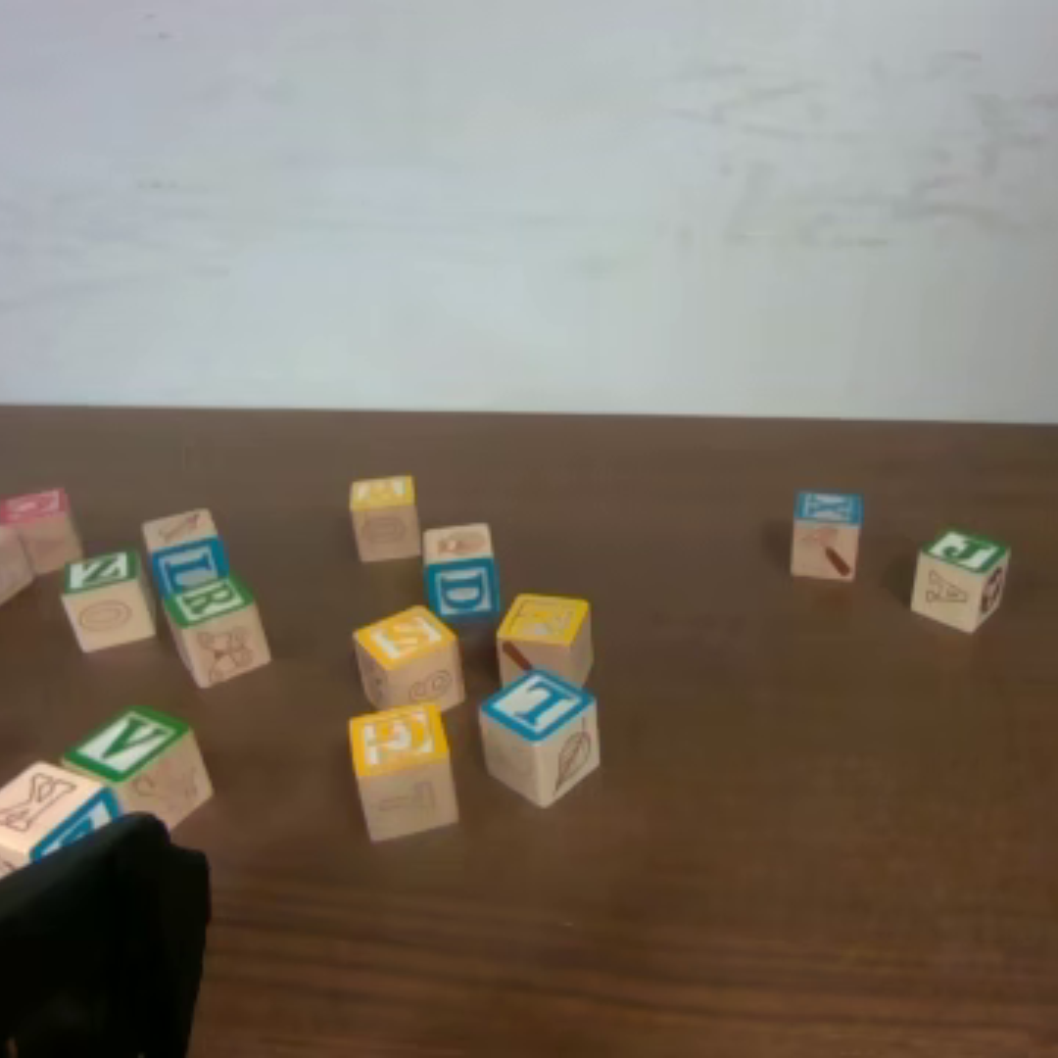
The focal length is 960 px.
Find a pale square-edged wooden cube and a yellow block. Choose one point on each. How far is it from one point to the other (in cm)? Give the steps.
Pale square-edged wooden cube: at (48, 809), depth ≈ 29.4 cm
Yellow block: at (401, 745), depth ≈ 31.6 cm
Offset in the image plane ≈ 10.6 cm
Depth offset = 31.6 - 29.4 = 2.2 cm
Distance = √(offset in the image plane² + depth offset²) = √(10.6² + 2.2²) = 10.8 cm
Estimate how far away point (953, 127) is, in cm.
52.8
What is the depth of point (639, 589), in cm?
45.2
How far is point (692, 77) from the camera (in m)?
0.528
